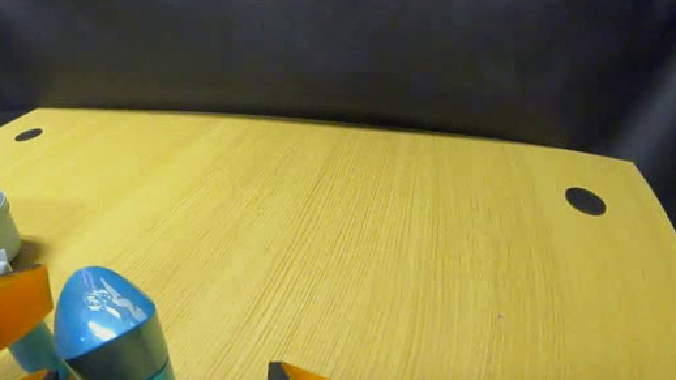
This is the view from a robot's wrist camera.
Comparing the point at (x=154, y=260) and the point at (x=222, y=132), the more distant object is the point at (x=222, y=132).
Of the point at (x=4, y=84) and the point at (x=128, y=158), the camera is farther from the point at (x=4, y=84).
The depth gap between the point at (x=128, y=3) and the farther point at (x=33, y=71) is 9cm.
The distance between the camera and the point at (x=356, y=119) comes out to 61cm.
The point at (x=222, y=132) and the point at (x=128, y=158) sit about 14cm from each other.
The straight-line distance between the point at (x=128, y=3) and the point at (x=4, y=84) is 39cm.
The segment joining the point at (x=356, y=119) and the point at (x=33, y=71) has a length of 61cm.
